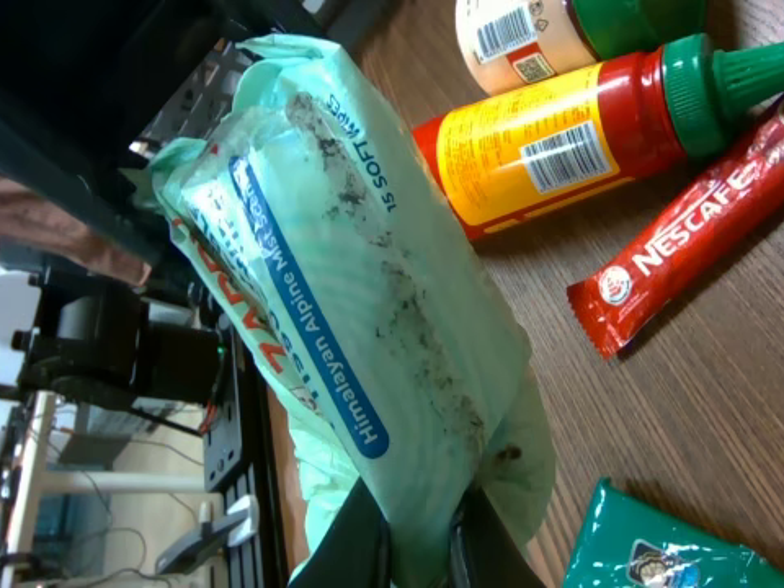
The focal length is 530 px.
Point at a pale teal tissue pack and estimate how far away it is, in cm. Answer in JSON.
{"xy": [319, 237], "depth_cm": 7.1}
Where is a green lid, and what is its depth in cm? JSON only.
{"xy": [628, 26], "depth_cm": 18.6}
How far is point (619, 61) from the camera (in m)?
0.187
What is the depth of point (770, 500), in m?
0.158
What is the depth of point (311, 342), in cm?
7.0
